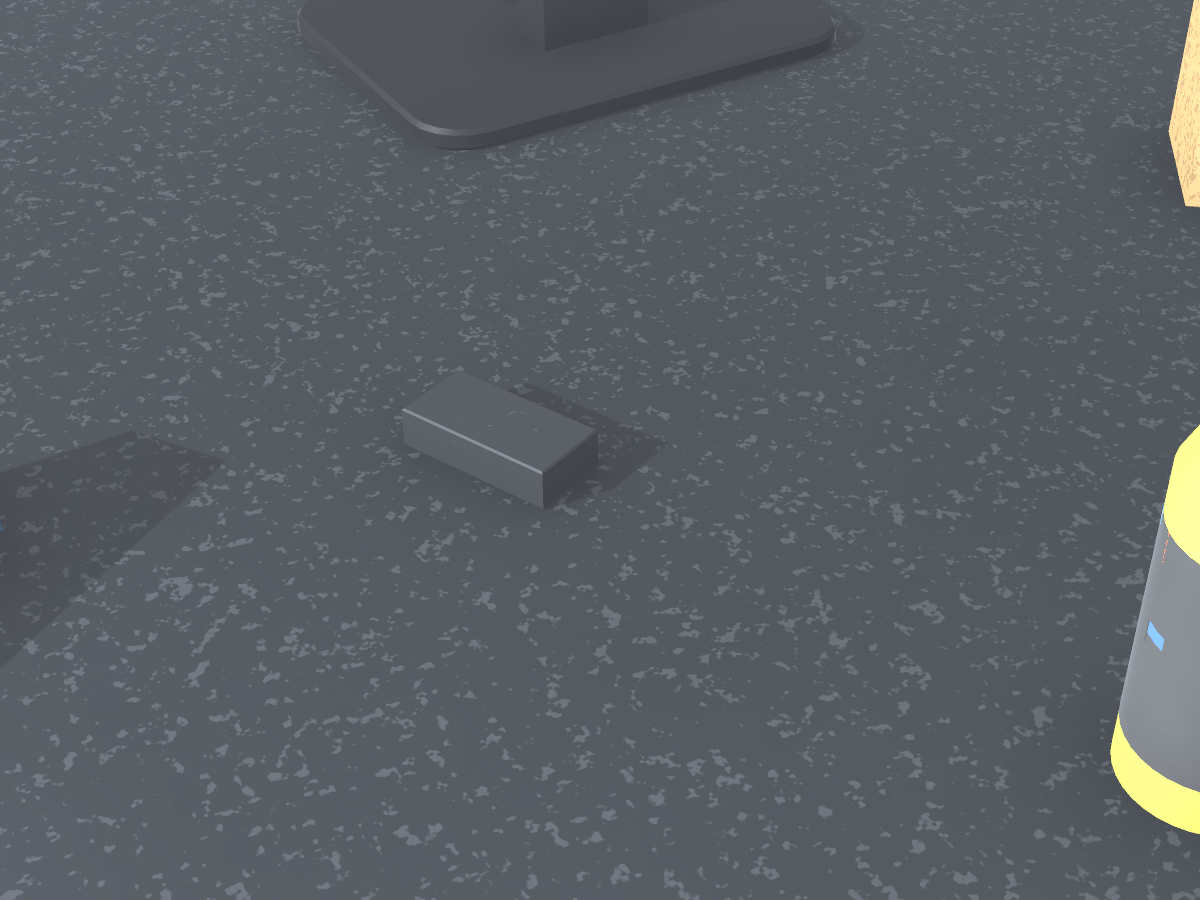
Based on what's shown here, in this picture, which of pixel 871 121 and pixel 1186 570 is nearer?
pixel 1186 570

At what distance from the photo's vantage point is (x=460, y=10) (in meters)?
0.893

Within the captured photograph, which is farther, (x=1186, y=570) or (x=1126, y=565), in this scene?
(x=1126, y=565)

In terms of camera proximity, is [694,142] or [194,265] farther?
[694,142]

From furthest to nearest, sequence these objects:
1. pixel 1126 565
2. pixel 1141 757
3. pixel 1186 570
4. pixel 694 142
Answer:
pixel 694 142
pixel 1126 565
pixel 1141 757
pixel 1186 570

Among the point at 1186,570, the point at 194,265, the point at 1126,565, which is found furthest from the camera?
the point at 194,265

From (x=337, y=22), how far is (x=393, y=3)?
0.033 m

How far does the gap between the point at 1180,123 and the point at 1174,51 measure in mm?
109

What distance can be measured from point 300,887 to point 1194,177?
1.540 feet

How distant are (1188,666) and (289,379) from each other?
13.13 inches

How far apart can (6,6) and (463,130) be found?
28.3 centimetres

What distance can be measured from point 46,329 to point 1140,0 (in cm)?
55.4

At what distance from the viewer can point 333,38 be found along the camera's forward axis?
0.869 meters

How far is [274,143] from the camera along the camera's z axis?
80.7 centimetres

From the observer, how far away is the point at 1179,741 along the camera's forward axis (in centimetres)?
47.7

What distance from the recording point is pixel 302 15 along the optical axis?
0.890m

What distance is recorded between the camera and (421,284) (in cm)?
71.3

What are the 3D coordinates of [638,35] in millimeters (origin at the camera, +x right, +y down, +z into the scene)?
(18, -193, 869)

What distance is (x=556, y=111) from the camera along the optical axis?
2.657 ft

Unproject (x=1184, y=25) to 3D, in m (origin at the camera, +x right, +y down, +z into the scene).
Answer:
(0.281, -0.204, 0.898)

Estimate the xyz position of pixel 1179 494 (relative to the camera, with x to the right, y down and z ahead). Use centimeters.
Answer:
(13.9, 1.1, 45.0)

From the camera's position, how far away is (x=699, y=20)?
882 mm

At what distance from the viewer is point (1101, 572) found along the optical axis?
22.65 inches
